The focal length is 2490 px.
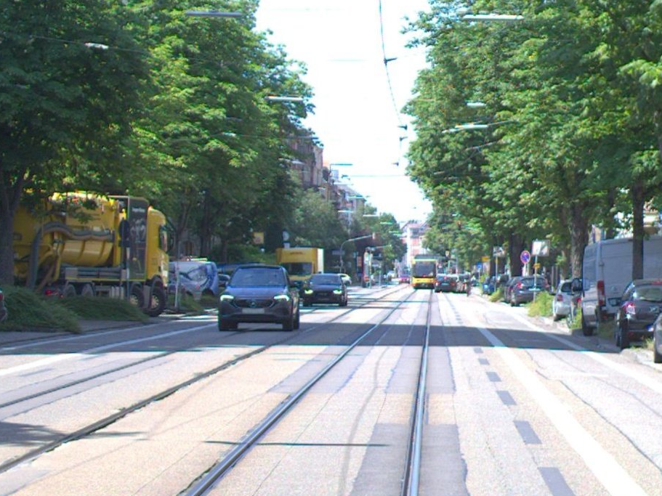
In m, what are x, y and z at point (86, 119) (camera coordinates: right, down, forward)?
(-6.71, -3.52, 69.14)

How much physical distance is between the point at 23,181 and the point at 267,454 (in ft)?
169

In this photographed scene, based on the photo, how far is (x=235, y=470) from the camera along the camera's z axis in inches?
753

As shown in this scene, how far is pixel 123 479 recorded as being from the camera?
17876mm

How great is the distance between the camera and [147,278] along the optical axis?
7910 centimetres

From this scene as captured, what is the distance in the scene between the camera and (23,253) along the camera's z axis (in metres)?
71.7

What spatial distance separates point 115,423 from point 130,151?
5095 centimetres

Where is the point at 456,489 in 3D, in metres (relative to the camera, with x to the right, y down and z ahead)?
(0.88, 1.68, 17.43)

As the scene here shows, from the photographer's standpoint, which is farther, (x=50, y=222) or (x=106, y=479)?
(x=50, y=222)

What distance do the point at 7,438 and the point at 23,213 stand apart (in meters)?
50.2

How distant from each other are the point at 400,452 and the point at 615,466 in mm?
2009

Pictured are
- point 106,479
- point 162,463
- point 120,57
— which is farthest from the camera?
point 120,57

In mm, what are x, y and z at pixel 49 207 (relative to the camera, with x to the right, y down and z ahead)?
(-8268, -1177, 73975)

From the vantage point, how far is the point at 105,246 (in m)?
76.5

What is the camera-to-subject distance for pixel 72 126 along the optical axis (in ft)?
226

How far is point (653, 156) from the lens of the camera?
57.0 m

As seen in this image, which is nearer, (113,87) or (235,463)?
(235,463)

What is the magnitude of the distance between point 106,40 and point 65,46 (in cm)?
119

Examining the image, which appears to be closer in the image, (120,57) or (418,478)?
(418,478)

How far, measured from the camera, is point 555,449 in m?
21.4

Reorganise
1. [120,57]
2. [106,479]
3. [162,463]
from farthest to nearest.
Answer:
[120,57] > [162,463] > [106,479]

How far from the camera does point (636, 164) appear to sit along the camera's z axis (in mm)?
57234

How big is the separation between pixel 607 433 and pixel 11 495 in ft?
27.4
